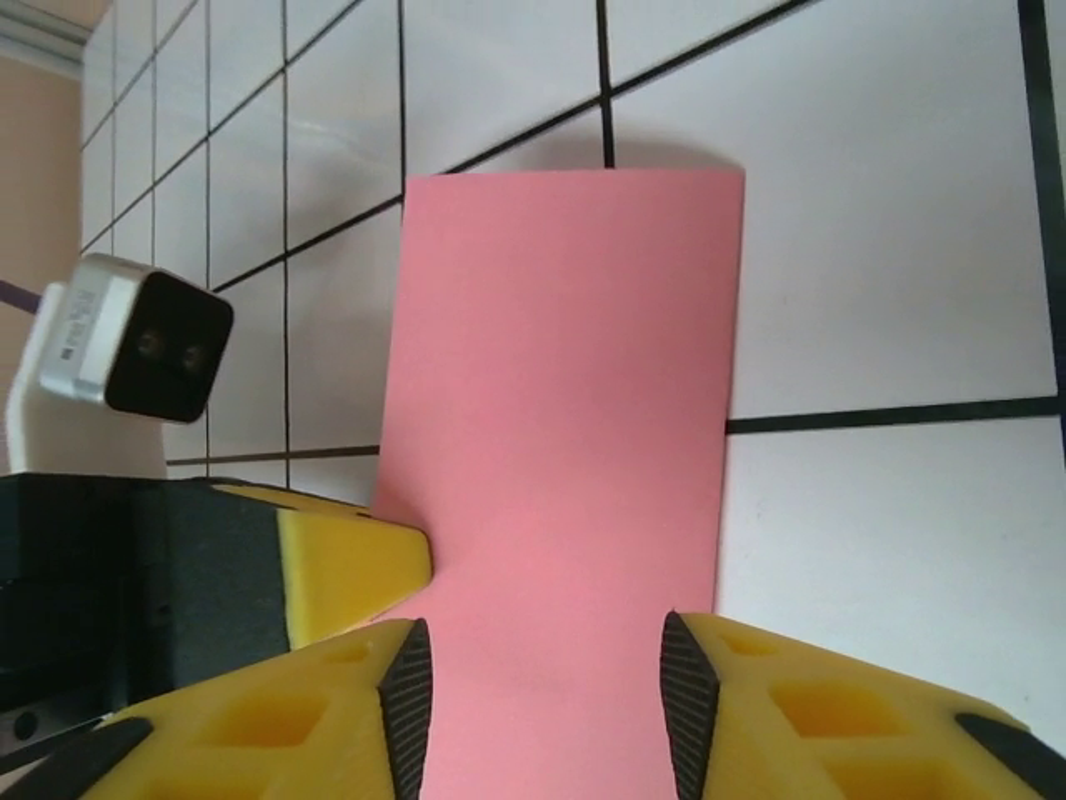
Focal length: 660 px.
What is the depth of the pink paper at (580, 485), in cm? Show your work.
True size ≈ 9.1 cm
Edge pixels: (381, 470), (718, 496)
Size in the image = √((718 − 381)² + (496 − 470)²) = 338 px
Distance from the camera = focal length × true size / size in the image = 660 × 9.1 / 338 = 17.8 cm
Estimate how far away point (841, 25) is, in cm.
14.9
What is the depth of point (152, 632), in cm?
16.6
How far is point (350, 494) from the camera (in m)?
0.28
